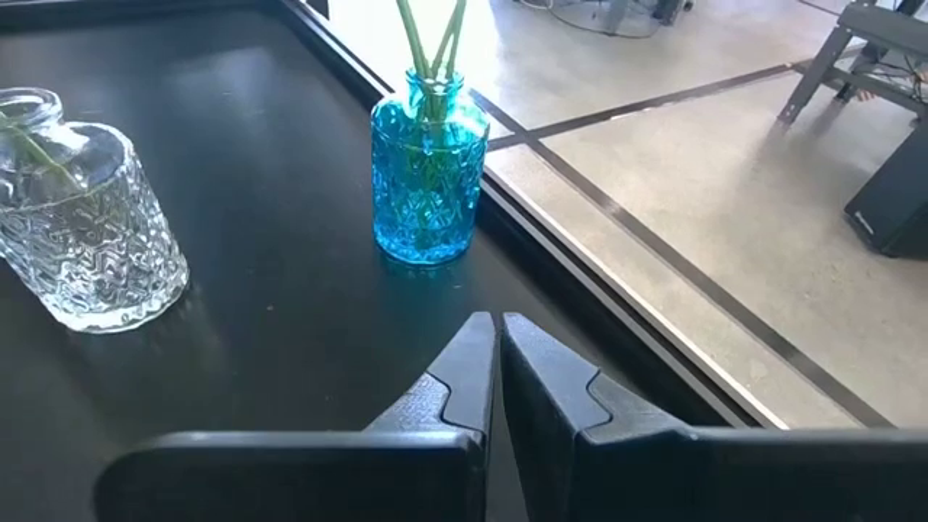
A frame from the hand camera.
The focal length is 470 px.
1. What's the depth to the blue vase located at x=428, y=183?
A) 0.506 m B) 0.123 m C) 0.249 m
C
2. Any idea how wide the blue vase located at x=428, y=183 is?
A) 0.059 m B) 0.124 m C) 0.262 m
A
